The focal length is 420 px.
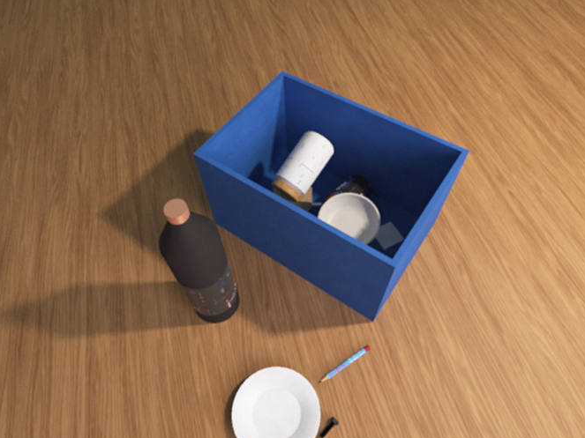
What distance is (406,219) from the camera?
2.908ft

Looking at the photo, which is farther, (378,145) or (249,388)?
(378,145)

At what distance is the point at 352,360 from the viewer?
727 mm

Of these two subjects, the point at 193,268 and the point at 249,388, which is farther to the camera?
the point at 249,388

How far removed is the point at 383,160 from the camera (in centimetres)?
82.6

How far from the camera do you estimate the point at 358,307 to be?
760 mm

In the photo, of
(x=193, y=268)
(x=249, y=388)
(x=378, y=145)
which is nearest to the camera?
(x=193, y=268)

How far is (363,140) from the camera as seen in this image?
81.7 cm

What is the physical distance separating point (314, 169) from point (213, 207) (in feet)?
0.717

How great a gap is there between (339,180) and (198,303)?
42.9 cm

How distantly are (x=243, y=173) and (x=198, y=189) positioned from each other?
13.6 centimetres

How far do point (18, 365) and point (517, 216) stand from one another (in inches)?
39.65

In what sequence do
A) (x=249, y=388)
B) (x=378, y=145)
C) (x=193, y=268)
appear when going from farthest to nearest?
(x=378, y=145) > (x=249, y=388) > (x=193, y=268)

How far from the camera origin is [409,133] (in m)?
0.737

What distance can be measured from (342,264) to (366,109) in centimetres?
28.7

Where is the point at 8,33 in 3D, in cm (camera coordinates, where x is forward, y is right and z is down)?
(130.7, -90.0, -59.0)

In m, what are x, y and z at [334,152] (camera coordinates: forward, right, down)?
(0.895, 0.090, -0.142)

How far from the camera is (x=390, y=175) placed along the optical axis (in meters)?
0.846

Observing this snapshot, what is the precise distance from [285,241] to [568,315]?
527 millimetres

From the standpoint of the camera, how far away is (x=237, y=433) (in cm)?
65.7

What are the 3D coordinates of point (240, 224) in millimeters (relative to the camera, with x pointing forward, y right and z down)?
(813, -101, 10)

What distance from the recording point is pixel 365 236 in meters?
0.770
